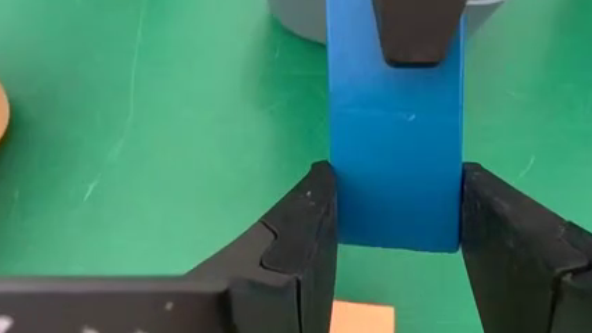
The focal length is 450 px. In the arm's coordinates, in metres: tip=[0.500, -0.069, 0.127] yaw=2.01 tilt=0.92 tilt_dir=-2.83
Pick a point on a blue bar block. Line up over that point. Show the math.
Blue bar block: at (391, 136)
Where the gripper would land: (393, 190)
Offset right in the image ≈ -0.004 m
Offset up in the image ≈ 0.005 m
Image right, in the arm's axes = (cos(yaw), sin(yaw)) = (cos(2.01), sin(2.01)) = (-0.425, 0.905)
Image up, in the arm's axes = (-sin(yaw), cos(yaw)) = (-0.905, -0.425)
Move = offset right × image right + offset up × image up = -0.004 × (-0.425, 0.905) + 0.005 × (-0.905, -0.425) = (-0.003, -0.006) m
Target = tip + move = (0.500, -0.069) + (-0.003, -0.006) = (0.497, -0.075) m
Length of the move = √((-0.003)² + (-0.006)²) = 0.007 m
Already lined up (within 0.02 m)? 0.007 < 0.02, so yes
